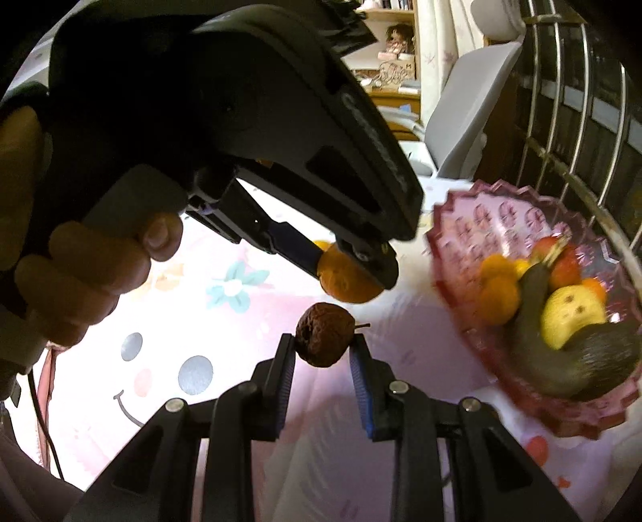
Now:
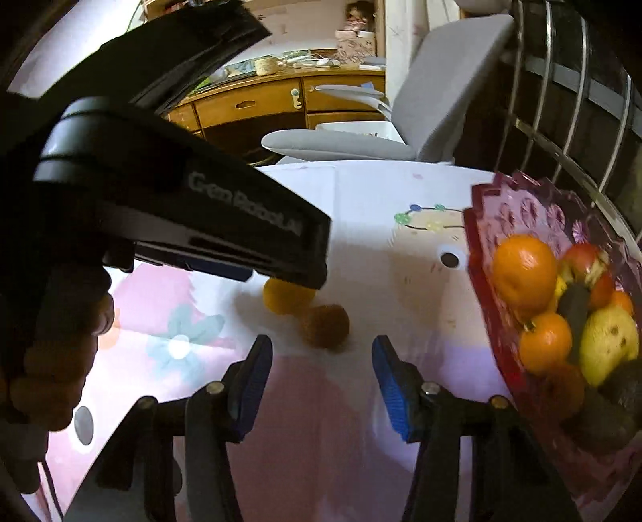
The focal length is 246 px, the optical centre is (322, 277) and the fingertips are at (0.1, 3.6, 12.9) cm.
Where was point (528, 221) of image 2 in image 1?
[507, 222]
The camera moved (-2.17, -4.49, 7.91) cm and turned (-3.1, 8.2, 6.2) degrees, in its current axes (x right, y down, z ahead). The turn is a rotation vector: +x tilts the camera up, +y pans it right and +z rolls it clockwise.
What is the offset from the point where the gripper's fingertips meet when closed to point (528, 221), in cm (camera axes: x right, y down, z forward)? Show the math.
Same point in image 1: (507, 222)
Lens distortion: too large to triangulate
Depth ≈ 16.4 cm
Right of the camera ≈ 19.2 cm
Down from the camera ≈ -5.1 cm
Offset = (right, down, depth) − fingertips = (19.2, -5.1, 16.4) − (0.1, 3.6, 12.9) = (19.1, -8.7, 3.5) cm
Between the fingers? no
